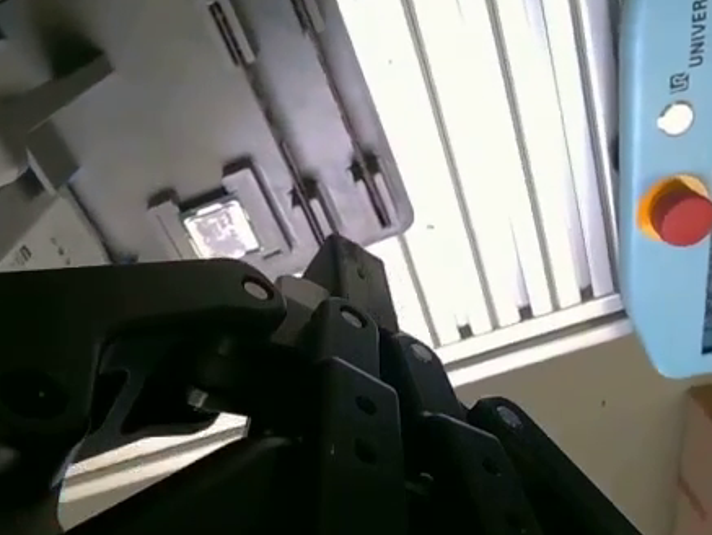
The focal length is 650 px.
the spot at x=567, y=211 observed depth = 389mm.
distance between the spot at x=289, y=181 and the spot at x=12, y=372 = 293mm.
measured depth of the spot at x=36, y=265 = 297mm.
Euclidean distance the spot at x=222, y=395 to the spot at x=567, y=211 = 324mm.
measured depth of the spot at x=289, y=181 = 357mm.
